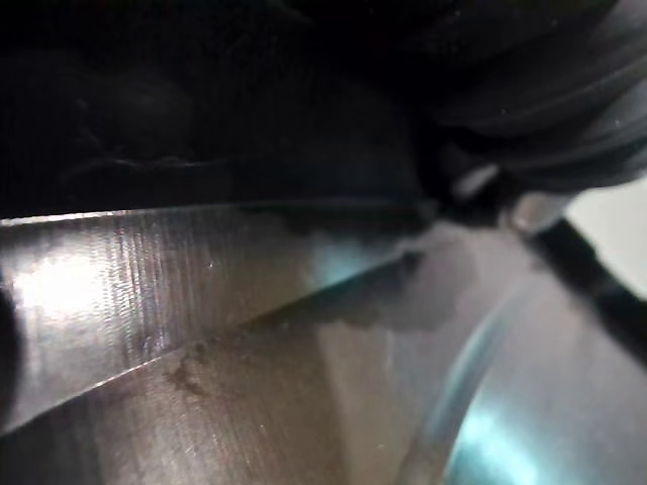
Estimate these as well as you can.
Is the point at <388, 406> farther from the camera than the point at <48, 252>?
Yes
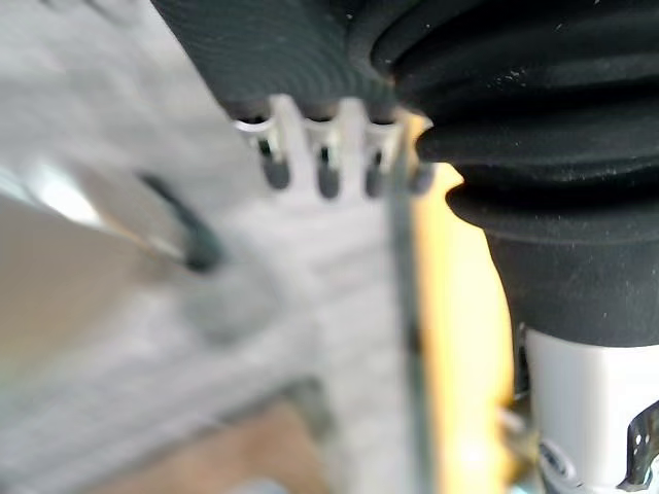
Is the point at <378, 77> farther from the camera than the point at <210, 216>?
No
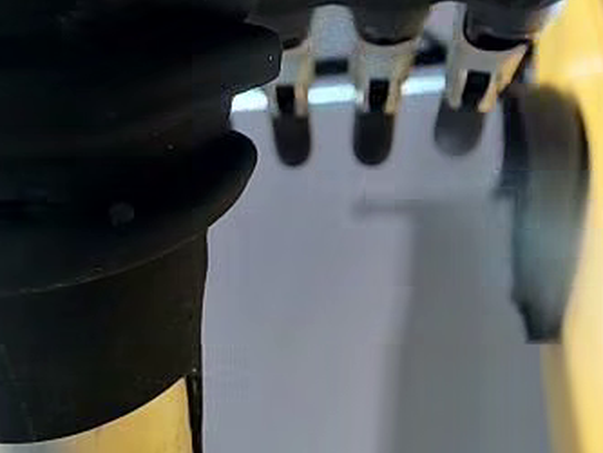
Is the point at <171, 397> farther from the camera than the point at <129, 0>?
Yes
